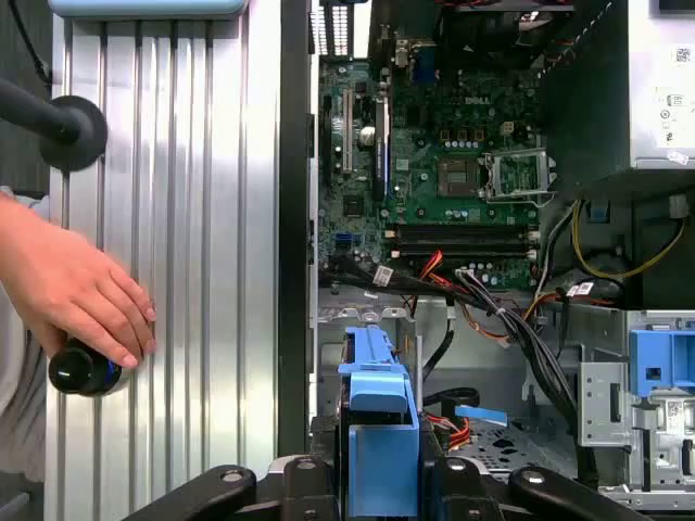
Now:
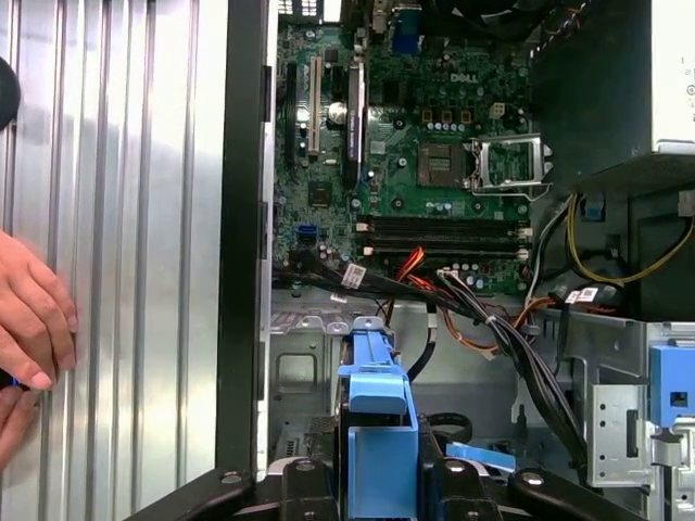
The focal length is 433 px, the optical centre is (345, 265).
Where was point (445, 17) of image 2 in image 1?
[458, 53]
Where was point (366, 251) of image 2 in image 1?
[394, 254]
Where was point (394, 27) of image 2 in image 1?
[415, 60]
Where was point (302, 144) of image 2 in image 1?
[337, 165]
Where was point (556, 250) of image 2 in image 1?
[564, 249]
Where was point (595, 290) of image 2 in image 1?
[591, 284]
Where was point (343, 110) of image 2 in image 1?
[372, 132]
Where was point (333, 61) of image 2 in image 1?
[363, 92]
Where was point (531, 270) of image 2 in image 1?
[540, 268]
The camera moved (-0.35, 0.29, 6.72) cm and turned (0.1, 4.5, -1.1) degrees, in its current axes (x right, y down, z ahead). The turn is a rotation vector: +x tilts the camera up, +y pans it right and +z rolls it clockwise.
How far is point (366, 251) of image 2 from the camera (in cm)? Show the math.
Match in image 1: (394, 254)
Lens distortion: small
Without the rotation = (394, 254) rotated by (-0.1, -4.5, 1.1) degrees = (360, 255)
Disparity in x = 360 - 366 = -6 px, too small to triangulate
Depth by eye ≈ 36.6 cm
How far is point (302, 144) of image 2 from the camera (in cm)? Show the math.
Match in image 1: (337, 165)
Lens distortion: small
Without the rotation = (337, 165) rotated by (-0.1, -4.5, 1.1) degrees = (305, 165)
Disparity in y = 165 - 144 = 21 px
Pixels from centre = 165 - 265 = -100 px
Depth = (focal length × move down - pixels from centre × move ahead) / disparity = (433 × 0.29 - (-100) × 6.72) / 21 = (125.57 - (-672)) / 21 = 797.57 / 21 = 38.0 cm
